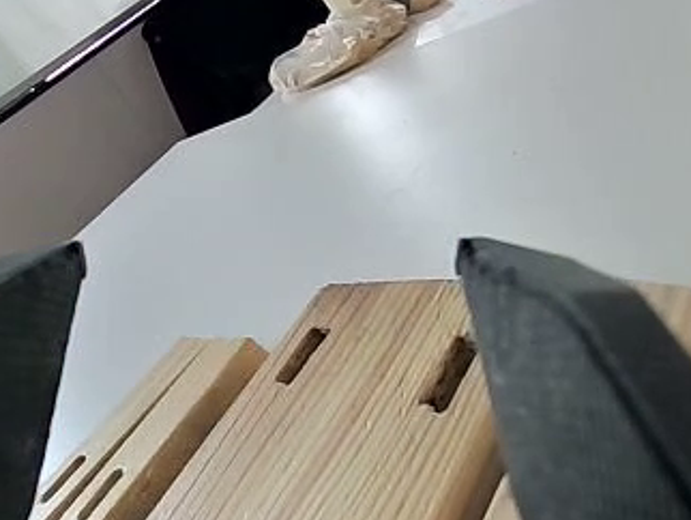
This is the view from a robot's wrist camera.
What's the range from the camera to the spot at pixel 22,432?
Answer:
7.7 centimetres
What depth does the camera see the spot at pixel 7,441 at?
Answer:
7.4 centimetres
Estimate how far from the lens the spot at pixel 406,402 is.
Answer:
22.1 centimetres
